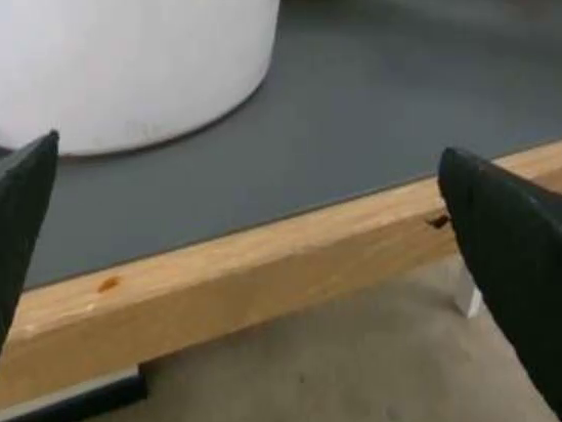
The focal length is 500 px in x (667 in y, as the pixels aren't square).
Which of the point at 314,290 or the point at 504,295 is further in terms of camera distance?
the point at 314,290

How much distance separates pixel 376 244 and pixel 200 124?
3.89 inches

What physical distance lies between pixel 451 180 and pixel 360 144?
0.373ft

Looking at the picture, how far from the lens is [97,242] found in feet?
0.603

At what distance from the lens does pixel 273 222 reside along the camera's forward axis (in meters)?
0.196

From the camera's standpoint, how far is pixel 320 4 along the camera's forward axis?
15.56 inches

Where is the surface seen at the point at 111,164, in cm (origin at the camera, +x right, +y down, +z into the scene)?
(-8.0, -1.6, 22.4)

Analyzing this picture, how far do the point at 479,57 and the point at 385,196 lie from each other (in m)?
0.145

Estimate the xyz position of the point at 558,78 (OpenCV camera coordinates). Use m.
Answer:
(0.152, -0.056, 0.295)

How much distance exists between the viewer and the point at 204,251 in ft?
0.599

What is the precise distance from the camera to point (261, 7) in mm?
251

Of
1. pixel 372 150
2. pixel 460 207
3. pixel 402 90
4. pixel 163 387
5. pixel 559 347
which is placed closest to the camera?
pixel 559 347

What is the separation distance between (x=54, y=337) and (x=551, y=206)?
140 millimetres

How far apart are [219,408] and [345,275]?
3.085 feet

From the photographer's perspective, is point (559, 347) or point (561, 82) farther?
point (561, 82)

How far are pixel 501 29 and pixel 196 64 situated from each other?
0.746 feet

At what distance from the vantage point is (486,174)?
115mm

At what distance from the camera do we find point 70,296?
0.164 metres

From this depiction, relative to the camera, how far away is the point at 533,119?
260 millimetres

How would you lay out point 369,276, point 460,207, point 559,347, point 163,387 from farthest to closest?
point 163,387, point 369,276, point 460,207, point 559,347

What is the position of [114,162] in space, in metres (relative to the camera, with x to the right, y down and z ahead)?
(-0.079, -0.017, 0.225)

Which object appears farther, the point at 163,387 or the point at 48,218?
the point at 163,387

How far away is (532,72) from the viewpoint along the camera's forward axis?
0.300 metres
